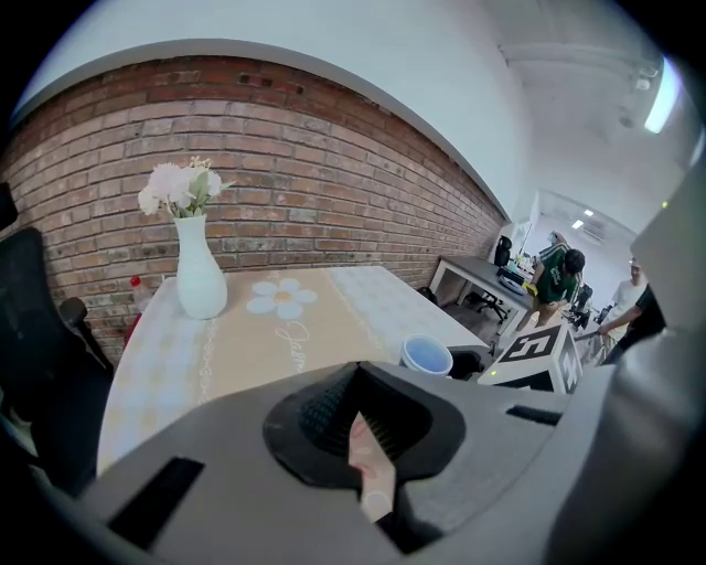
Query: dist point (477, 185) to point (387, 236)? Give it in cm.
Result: 112.2 cm
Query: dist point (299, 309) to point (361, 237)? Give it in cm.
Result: 55.7 cm
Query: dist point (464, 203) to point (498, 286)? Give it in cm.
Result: 73.5 cm
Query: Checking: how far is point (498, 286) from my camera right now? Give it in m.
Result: 0.980 m
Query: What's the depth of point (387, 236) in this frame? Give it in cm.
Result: 92.0 cm
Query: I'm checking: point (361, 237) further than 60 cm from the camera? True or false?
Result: true
